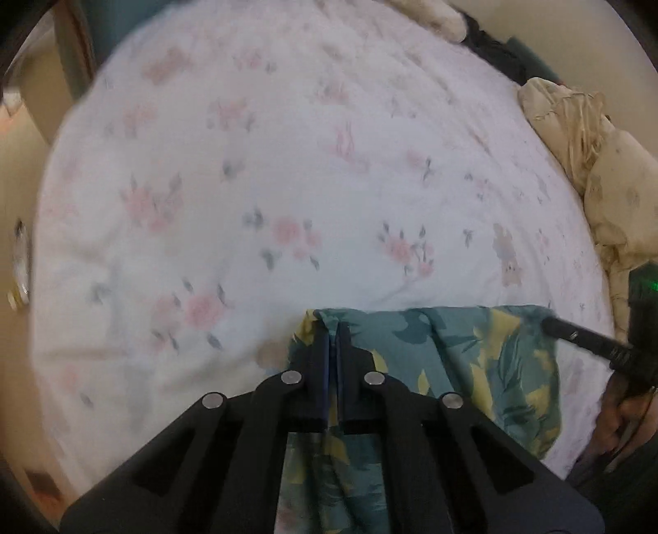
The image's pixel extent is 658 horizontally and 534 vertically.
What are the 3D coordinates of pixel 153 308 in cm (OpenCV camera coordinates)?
(-10.7, 2.6, 12.6)

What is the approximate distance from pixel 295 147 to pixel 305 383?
17.6 centimetres

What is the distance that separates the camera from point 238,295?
5.80 inches

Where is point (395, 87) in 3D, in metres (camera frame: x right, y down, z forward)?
(0.089, -0.240, 0.272)

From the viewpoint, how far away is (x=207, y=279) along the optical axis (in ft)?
0.470

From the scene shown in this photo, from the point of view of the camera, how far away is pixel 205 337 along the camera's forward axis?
132 mm

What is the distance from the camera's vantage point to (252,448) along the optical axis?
0.051 metres

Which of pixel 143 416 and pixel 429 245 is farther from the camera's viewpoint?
pixel 429 245

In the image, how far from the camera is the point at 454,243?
0.696 ft

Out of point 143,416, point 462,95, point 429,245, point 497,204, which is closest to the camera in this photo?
point 143,416

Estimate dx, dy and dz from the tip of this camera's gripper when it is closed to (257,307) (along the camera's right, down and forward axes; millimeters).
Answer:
(-43, -9, 18)

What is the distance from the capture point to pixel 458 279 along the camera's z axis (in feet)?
0.661

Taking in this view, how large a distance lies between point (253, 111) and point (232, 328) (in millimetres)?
180

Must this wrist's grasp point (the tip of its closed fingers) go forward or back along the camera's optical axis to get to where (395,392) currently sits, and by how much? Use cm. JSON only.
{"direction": "back", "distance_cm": 6.0}

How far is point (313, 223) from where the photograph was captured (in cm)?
17.6

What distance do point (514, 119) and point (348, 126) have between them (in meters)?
0.549

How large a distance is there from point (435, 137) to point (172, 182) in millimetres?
278

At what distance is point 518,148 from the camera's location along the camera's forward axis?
1.174 feet

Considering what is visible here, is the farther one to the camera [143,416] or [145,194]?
[145,194]

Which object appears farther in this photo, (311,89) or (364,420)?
(311,89)

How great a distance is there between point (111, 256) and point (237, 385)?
118 millimetres

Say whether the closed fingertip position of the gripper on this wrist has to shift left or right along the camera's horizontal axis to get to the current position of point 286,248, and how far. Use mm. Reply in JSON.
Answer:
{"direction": "left", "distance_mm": 28}

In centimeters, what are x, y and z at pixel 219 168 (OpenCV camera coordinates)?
(-8.0, -7.1, 16.3)

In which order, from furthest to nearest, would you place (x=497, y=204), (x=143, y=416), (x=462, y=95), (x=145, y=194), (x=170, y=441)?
(x=462, y=95) → (x=497, y=204) → (x=145, y=194) → (x=143, y=416) → (x=170, y=441)

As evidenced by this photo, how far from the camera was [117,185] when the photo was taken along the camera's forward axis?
0.129 meters

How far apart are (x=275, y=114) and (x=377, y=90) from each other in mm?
149

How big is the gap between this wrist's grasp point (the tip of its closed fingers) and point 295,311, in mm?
32
